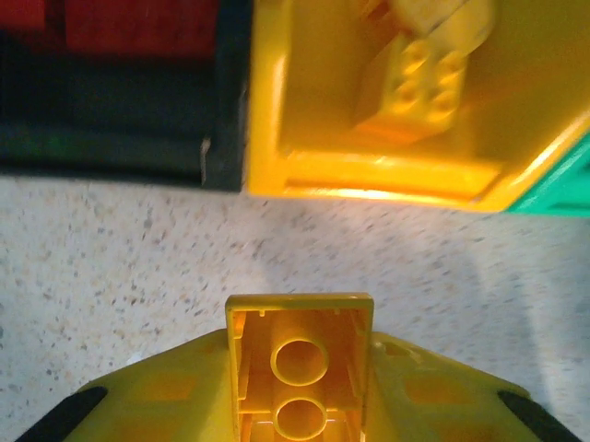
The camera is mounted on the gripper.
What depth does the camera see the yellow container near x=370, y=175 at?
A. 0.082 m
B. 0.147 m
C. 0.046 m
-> B. 0.147 m
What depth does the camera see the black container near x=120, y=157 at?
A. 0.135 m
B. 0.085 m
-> A. 0.135 m
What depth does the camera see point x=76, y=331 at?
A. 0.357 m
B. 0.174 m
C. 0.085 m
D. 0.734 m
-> B. 0.174 m
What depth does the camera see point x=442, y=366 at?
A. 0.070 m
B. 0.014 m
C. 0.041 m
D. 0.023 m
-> A. 0.070 m
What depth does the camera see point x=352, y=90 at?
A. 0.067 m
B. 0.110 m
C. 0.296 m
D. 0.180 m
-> D. 0.180 m
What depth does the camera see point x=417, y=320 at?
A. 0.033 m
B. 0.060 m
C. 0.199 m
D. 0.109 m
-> C. 0.199 m
